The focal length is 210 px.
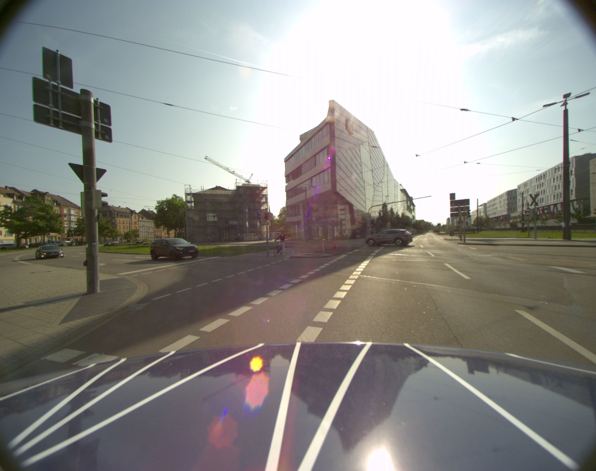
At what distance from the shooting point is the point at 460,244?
18425 millimetres

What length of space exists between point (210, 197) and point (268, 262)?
48.8 meters

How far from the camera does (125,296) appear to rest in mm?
6629

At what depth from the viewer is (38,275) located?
36.8ft

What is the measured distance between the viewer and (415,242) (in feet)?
59.6

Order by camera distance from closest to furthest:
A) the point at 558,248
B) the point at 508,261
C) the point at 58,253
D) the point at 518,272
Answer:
the point at 518,272 < the point at 508,261 < the point at 558,248 < the point at 58,253

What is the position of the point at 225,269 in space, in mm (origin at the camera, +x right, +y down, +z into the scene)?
(-3908, 1658, 11111)

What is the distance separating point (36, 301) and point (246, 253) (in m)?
12.7

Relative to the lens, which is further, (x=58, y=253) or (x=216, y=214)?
(x=216, y=214)

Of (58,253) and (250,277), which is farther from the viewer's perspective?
(58,253)

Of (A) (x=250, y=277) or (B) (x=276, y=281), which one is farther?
(A) (x=250, y=277)

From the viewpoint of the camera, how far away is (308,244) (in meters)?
30.0

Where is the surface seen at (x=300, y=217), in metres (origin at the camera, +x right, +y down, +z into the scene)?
(0.32, -4.78, 48.77)

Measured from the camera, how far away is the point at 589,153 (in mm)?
77016

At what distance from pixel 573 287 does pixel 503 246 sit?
1408 centimetres

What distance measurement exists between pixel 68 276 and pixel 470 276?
17.7 m

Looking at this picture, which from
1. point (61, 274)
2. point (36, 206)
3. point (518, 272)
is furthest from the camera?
point (36, 206)

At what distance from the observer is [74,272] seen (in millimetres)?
11991

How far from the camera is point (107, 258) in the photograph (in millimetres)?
20437

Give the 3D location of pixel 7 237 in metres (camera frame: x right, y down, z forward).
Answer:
(-85.41, -0.07, 61.17)

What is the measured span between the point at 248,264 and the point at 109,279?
21.1ft

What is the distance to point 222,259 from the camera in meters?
15.5

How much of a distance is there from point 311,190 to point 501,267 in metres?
33.7
